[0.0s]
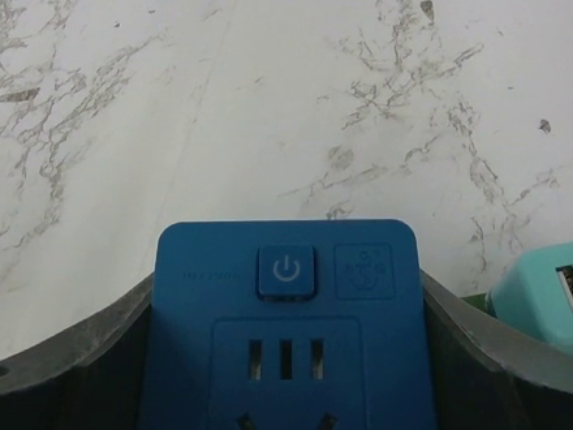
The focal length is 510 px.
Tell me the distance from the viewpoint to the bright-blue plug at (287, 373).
105 millimetres or so.

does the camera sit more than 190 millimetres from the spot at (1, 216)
yes

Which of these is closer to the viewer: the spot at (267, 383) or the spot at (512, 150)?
That's the spot at (267, 383).

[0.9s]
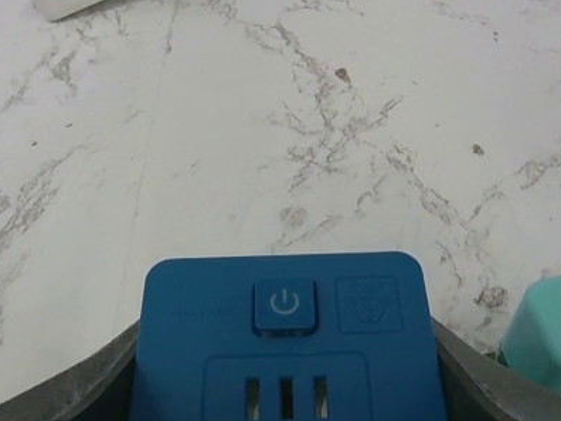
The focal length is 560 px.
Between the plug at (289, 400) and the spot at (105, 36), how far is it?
~356 millimetres

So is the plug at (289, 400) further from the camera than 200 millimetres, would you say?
no

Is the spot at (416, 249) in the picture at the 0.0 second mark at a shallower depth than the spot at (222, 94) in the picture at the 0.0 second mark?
yes

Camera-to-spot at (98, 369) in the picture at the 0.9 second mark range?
I'd estimate 101 millimetres.

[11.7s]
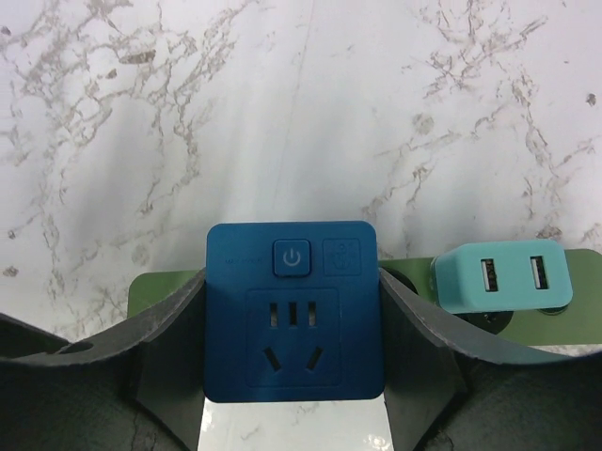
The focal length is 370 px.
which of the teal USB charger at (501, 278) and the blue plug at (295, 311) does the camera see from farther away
That's the teal USB charger.

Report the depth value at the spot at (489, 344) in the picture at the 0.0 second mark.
Roughly 87 millimetres.

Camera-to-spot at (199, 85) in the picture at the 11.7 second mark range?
Approximately 242 millimetres.

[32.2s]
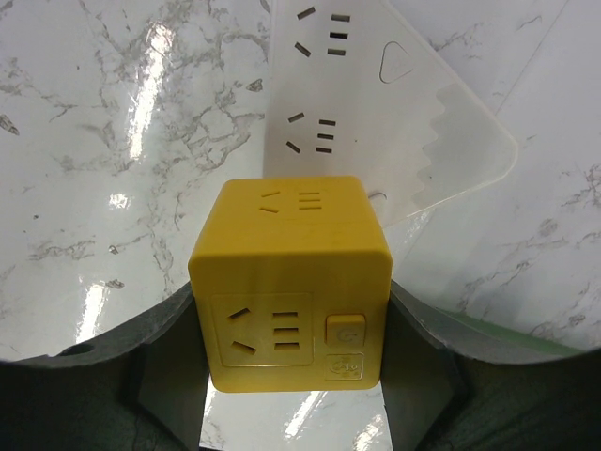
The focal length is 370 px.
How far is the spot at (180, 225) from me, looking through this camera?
I'd say 217 millimetres.

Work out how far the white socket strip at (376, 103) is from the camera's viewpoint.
Looks like 195 millimetres.

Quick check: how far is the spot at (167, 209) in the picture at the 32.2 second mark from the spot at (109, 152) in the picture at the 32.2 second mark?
Best guess: 42 millimetres.

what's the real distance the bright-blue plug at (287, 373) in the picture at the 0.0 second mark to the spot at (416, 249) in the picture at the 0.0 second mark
Around 39 millimetres.

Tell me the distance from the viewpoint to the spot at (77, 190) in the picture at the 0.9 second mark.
Looks like 300 millimetres.

